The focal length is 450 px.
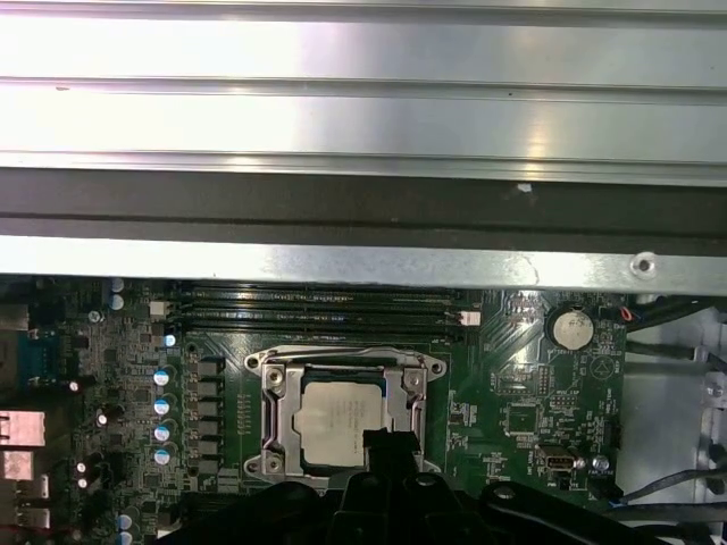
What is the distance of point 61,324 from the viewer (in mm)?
234

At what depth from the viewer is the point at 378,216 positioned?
0.253 feet

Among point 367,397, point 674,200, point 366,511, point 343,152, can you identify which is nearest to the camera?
point 674,200

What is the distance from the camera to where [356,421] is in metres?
0.23

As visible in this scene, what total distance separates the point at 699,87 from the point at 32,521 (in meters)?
0.41

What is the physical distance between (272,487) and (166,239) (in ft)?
0.22

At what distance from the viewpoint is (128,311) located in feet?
0.77

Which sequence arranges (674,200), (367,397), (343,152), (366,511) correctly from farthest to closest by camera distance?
(343,152) > (367,397) > (366,511) > (674,200)

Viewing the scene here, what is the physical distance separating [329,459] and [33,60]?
0.866 feet

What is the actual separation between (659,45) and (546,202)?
0.761 ft

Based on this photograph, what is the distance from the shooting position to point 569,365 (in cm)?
23.2

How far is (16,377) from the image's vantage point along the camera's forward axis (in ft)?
0.73

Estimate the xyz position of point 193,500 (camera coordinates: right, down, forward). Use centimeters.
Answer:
(-9.1, 11.9, 23.8)

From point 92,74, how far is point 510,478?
12.30 inches

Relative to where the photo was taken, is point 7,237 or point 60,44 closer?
point 7,237

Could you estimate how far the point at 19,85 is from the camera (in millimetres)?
241

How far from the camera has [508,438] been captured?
23.5 cm

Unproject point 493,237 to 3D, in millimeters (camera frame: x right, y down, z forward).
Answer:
(23, -7, 78)

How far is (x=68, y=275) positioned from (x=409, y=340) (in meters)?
0.17

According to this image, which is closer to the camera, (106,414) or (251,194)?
(251,194)

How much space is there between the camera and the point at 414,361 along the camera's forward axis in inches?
9.11

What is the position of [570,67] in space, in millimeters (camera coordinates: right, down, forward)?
(112, -114, 241)

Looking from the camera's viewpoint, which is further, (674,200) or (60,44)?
(60,44)
